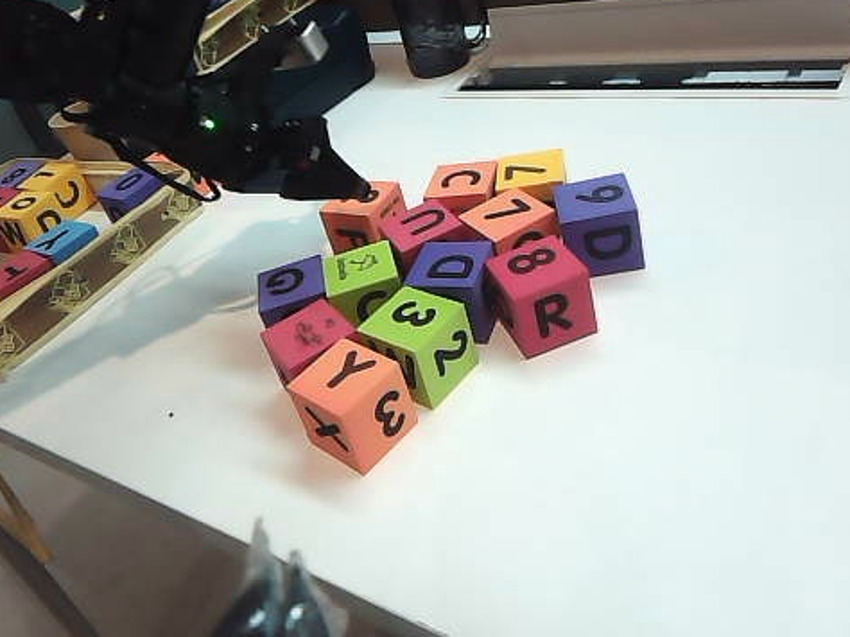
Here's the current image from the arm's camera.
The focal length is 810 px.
**Question:** The letter blocks — how wide is it in reality? Write numbers in words.
**Answer:** seven centimetres

**Question:** How far back from the lens is the letter blocks? Write numbers in words.
**Answer:** fifty-three centimetres

